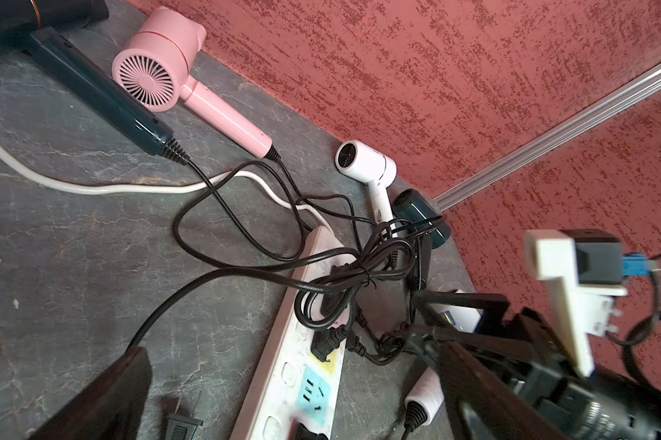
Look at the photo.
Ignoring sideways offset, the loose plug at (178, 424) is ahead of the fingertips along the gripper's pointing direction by 0.051 metres.
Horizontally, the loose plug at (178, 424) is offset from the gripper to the left.
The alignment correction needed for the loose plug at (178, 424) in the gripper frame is 0.078 metres to the left and 0.136 metres down.
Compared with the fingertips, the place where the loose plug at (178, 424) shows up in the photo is lower.
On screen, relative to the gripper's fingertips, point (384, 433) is lower.
